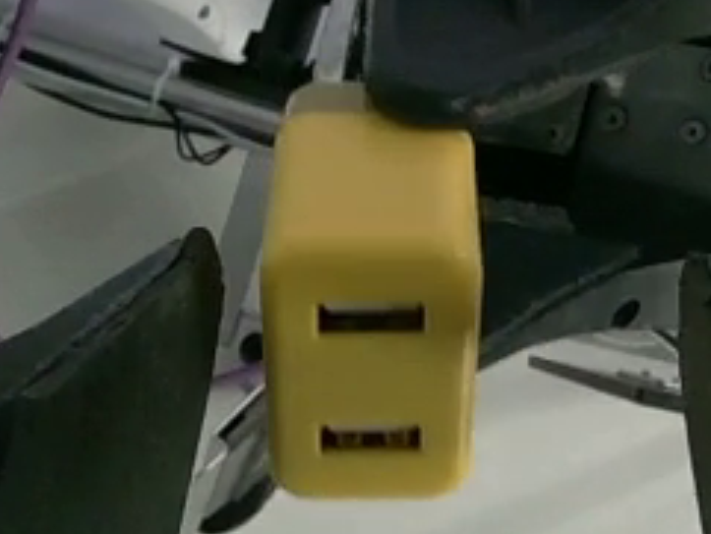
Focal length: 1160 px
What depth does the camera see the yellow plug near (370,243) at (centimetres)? Roughly 13.0 centimetres.
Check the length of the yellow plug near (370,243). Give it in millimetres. Roughly 49 millimetres.
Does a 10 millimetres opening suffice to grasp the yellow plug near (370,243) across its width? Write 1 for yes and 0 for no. 0
